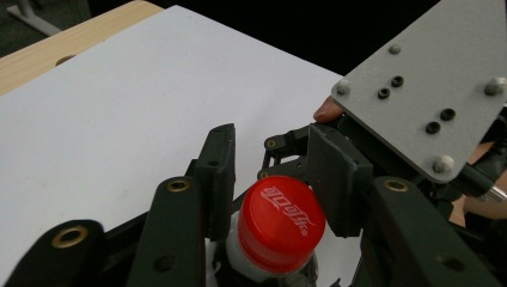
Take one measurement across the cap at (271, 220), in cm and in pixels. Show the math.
True size ≈ 3.2 cm
Edges: (243, 206), (317, 243)
Apparent size = √((317 − 243)² + (243 − 206)²) = 83 px
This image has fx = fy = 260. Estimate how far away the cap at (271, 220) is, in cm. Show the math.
Depth = focal length × true size ÷ apparent size = 260 × 3.2 ÷ 83 = 10.0 cm
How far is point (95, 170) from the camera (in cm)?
28.4
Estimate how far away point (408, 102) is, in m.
0.11
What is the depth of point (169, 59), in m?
0.42
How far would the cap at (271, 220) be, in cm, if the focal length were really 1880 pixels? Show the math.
Depth = focal length × true size ÷ apparent size = 1880 × 3.2 ÷ 83 = 72.5 cm
